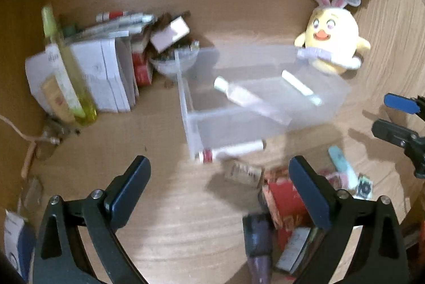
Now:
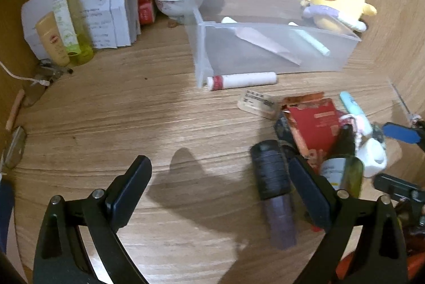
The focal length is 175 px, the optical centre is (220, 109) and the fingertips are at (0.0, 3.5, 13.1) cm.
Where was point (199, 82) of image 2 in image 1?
[192, 154]
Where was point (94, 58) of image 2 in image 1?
[98, 120]
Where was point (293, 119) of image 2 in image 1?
[271, 194]
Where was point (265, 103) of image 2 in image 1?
[249, 175]
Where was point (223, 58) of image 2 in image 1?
[212, 128]
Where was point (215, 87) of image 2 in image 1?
[205, 160]
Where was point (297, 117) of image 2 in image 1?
[275, 192]
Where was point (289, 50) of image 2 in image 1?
[279, 109]
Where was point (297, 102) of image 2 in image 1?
[278, 174]
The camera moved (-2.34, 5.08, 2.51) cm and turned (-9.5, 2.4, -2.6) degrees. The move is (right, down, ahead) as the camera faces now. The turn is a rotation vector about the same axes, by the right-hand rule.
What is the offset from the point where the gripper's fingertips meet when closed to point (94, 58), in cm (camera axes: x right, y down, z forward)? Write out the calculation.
Match in image 1: (98, 120)
Lens distortion: too large to triangulate
Depth by eye ≈ 22.3 cm
Right of the camera ≈ -20.7 cm
Down from the camera ≈ -8.3 cm
Offset = (right, down, depth) - fingertips = (-20.7, -8.3, 22.3) - (0.0, 3.5, 13.1) = (-20.7, -11.8, 9.2) cm
Between the fingers? no
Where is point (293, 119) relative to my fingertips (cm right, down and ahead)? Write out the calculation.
Match in image 1: (271, 194)
Lens distortion: too large to triangulate
Depth by eye ≈ 14.6 cm
Right of the camera ≈ 6.5 cm
Down from the camera ≈ 0.9 cm
Offset = (right, down, depth) - fingertips = (6.5, 0.9, 14.6) - (0.0, 3.5, 13.1) = (6.5, -2.6, 1.5) cm
Between the fingers? no
